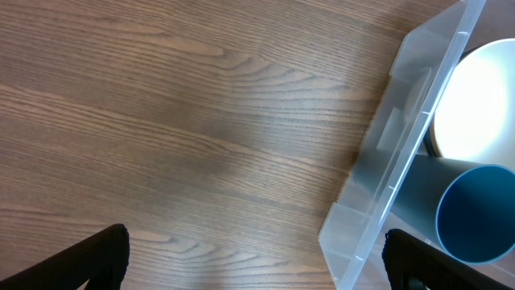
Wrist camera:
Question: Test item: indicate whether the blue cup at (467, 232) is located left or right of the gripper.
Answer: right

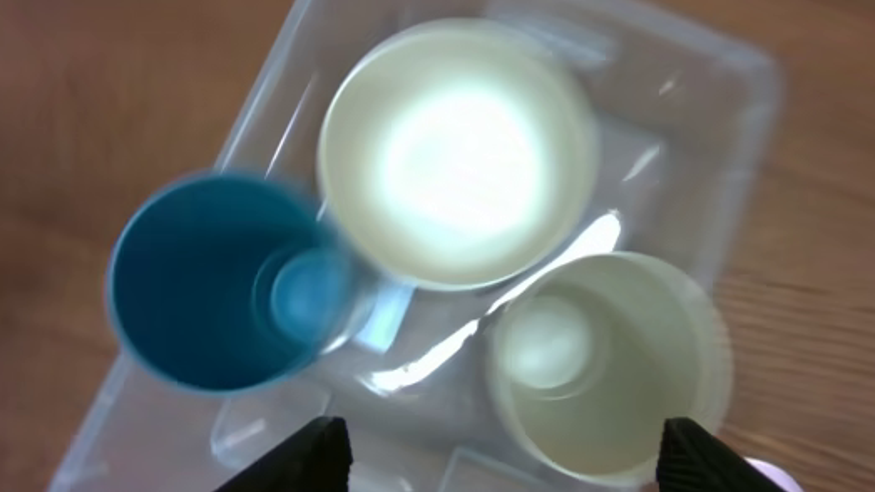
Question: Test item: indicate whether the blue cup at (233, 273) is located left or right of the gripper.
Answer: left

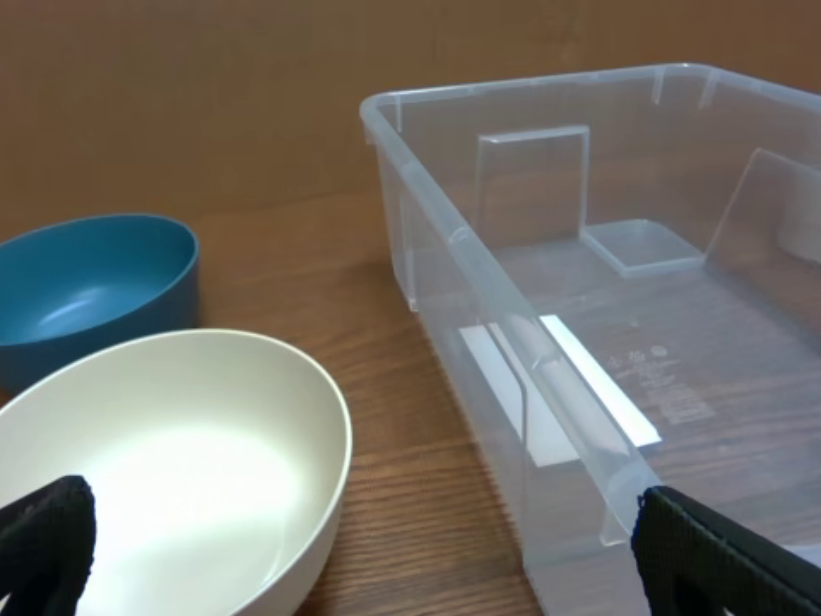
Question: Test item: indicate whether the blue bowl at (86, 284) is located left or right of the gripper.
Answer: left

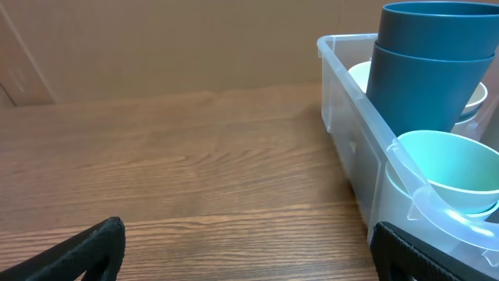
Question: Test item: indicate whether the blue cup at (419, 90) is located left or right of the gripper.
Answer: right

